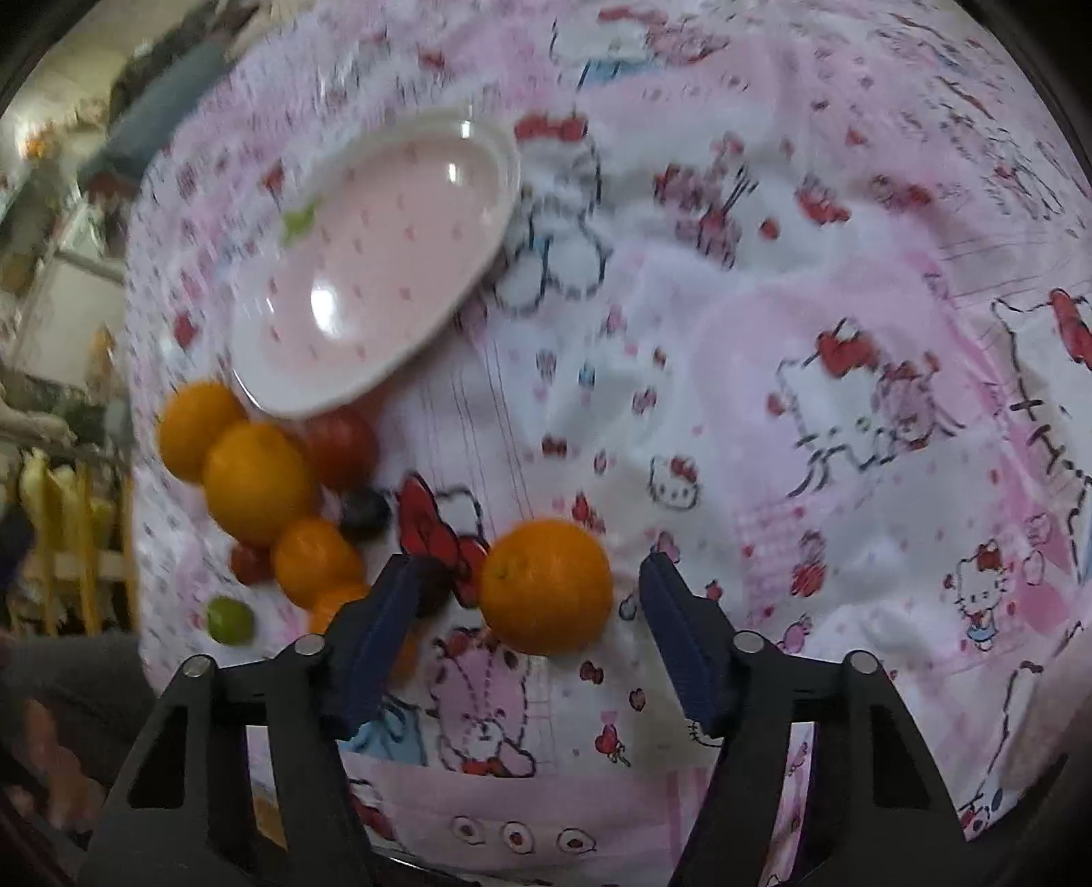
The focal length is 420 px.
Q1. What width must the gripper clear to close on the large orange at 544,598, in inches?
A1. Around 1.6 inches across.

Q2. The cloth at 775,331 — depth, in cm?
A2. Roughly 12.9 centimeters.

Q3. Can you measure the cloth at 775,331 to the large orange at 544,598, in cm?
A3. Straight line: 12.1 centimeters.

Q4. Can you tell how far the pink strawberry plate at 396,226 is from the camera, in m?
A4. The depth is 0.210 meters.

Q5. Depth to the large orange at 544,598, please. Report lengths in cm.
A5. It's about 11.4 centimeters away.

